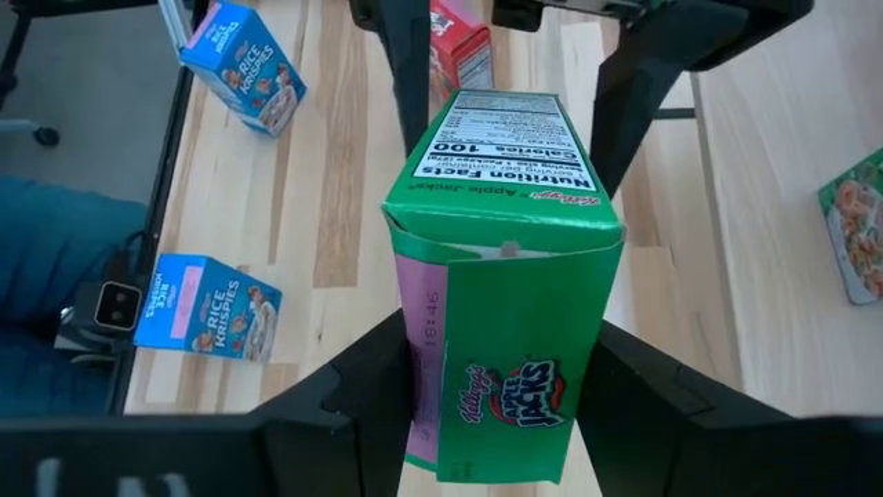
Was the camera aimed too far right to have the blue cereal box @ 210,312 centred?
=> yes
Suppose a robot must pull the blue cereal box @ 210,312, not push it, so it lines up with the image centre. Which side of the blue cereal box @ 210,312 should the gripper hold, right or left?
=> right
